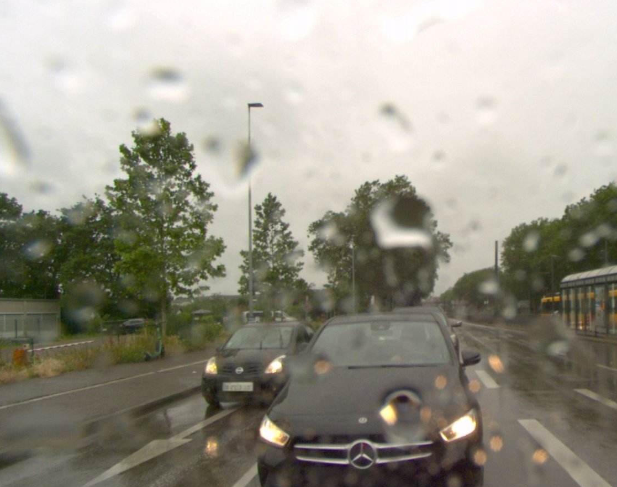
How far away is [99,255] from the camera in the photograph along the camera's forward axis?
60.1 meters

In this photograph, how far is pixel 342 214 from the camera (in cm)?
6094

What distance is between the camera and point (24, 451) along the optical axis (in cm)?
678

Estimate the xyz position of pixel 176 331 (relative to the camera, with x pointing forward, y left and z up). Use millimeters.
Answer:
(21854, 5096, -3679)

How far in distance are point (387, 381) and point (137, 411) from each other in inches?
235

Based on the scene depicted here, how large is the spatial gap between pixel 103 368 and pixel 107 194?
7.47 meters

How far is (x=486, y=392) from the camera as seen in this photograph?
9097 millimetres

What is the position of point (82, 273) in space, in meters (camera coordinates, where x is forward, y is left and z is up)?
(59.49, 22.78, -3.64)

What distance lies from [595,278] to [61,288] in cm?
6389

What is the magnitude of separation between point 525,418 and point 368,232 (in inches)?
1953

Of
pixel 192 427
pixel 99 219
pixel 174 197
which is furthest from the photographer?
pixel 99 219

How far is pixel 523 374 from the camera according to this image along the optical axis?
11.2m

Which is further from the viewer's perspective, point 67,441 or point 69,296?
point 69,296

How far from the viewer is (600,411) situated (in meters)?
6.82

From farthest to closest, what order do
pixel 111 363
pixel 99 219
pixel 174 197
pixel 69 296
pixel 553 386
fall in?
1. pixel 99 219
2. pixel 69 296
3. pixel 174 197
4. pixel 111 363
5. pixel 553 386

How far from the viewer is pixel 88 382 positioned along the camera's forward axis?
12.8m

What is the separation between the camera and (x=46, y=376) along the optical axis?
514 inches

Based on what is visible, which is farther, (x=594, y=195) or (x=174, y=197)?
(x=594, y=195)

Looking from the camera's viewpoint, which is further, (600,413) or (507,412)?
(507,412)

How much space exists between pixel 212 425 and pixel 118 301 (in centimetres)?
6097

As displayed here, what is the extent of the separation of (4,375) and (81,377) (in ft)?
5.46

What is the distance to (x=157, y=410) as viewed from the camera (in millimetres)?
9416

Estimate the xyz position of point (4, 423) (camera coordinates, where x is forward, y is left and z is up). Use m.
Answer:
(8.46, 4.45, -2.78)
